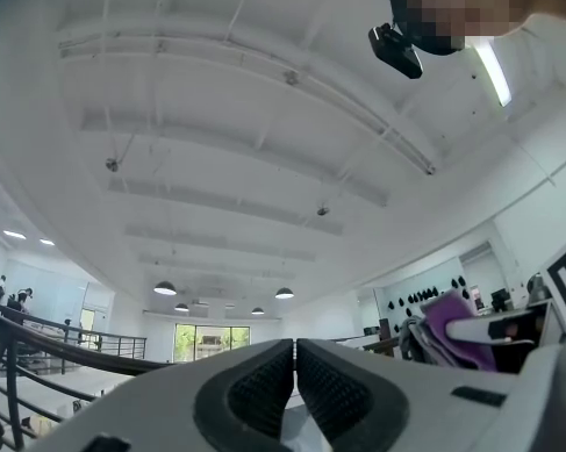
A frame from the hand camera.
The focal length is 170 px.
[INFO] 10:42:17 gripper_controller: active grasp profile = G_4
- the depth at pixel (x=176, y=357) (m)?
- Pixel (x=176, y=357) sits about 4.84 m away.
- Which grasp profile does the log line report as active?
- The log line reports G_4 as the active grasp profile.
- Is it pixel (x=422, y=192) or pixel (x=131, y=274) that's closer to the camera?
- I'd say pixel (x=422, y=192).
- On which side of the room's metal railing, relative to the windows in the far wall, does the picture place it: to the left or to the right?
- To the left of the windows
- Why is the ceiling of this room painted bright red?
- The ceiling is not red; it is white.
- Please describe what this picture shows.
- The picture is a wide-angle view of a large white room with a high beamed ceiling, a dark railing on the left, windows at the far end, cluttered shelving with fabric on the right, and dark gripper fingers at the bottom.
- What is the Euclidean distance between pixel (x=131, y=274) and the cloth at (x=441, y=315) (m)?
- Around 7.21 m.
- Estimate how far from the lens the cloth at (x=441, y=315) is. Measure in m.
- Looks like 0.15 m.
